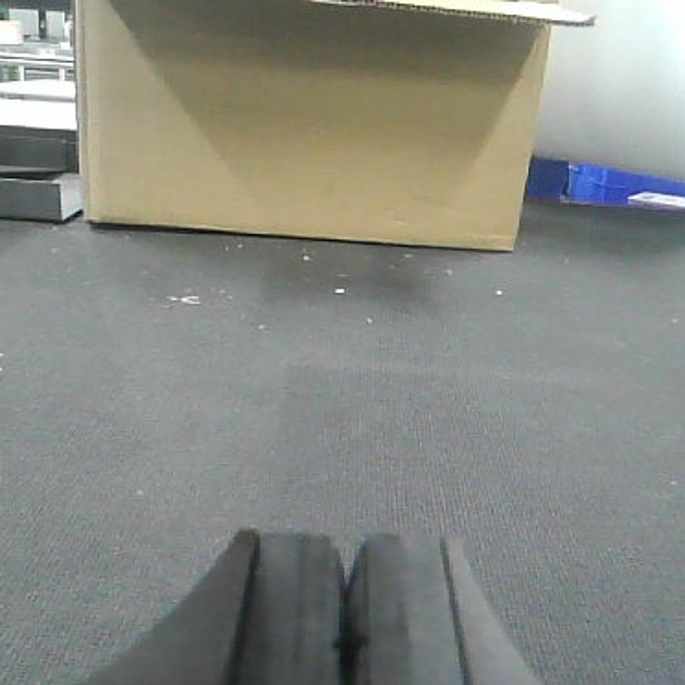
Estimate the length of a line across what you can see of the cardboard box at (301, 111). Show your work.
Actual span ≈ 43.2 cm
Endpoints: (80, 97), (534, 127)
Span in pixels = √((534 − 80)² + (127 − 97)²) = 455 px
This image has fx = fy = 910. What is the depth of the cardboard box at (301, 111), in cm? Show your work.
Distance from the camera = focal length × actual span / span in pixels = 910 × 43.2 / 455 = 86.4 cm
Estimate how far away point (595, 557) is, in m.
0.405
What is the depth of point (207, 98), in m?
0.852
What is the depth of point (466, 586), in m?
0.103
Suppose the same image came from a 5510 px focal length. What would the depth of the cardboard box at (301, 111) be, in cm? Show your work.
Distance from the camera = focal length × actual span / span in pixels = 5510 × 43.2 / 455 = 523.1 cm
